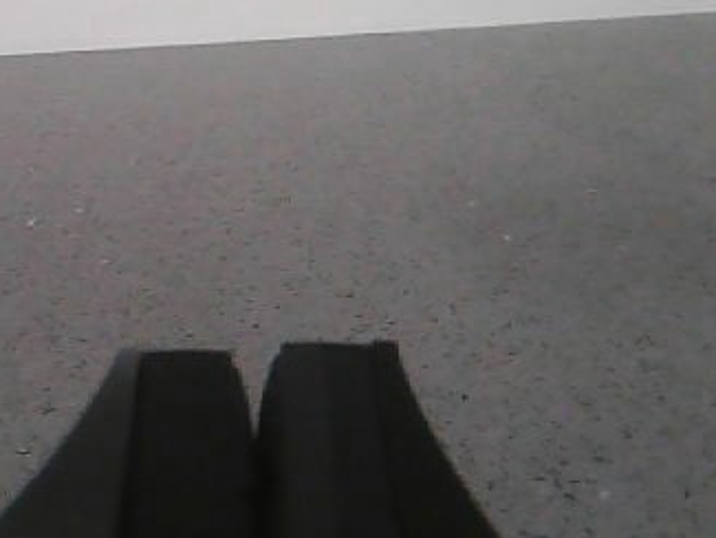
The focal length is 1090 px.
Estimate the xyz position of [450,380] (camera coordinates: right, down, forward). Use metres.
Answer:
(0.029, 0.035, 0.354)

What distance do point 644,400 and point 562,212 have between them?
133 mm

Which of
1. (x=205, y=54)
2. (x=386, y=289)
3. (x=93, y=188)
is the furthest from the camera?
(x=205, y=54)

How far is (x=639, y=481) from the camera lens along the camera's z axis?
312 millimetres

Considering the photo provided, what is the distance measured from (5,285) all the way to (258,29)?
34.5cm

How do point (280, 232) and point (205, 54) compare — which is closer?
point (280, 232)

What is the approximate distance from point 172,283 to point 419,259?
9.5 centimetres

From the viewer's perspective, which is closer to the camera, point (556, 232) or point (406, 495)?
point (406, 495)

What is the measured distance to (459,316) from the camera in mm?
388

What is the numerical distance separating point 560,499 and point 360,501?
0.226 m

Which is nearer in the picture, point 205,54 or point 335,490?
point 335,490

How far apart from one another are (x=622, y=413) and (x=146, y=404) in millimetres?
258

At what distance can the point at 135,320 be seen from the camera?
1.255 ft

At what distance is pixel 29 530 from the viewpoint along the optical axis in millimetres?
83

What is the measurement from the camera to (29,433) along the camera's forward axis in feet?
1.063

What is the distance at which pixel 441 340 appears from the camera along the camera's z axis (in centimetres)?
37.4

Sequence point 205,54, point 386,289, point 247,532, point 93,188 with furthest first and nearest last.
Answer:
point 205,54
point 93,188
point 386,289
point 247,532

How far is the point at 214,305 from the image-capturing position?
393 mm

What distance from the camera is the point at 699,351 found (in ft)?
1.213

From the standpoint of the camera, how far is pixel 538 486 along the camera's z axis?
0.310 m

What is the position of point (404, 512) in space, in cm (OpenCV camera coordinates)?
(0.3, 1.9, 8.9)

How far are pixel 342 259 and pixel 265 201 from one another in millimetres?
64

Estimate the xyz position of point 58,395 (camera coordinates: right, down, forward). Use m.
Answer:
(-0.094, 0.040, 0.342)
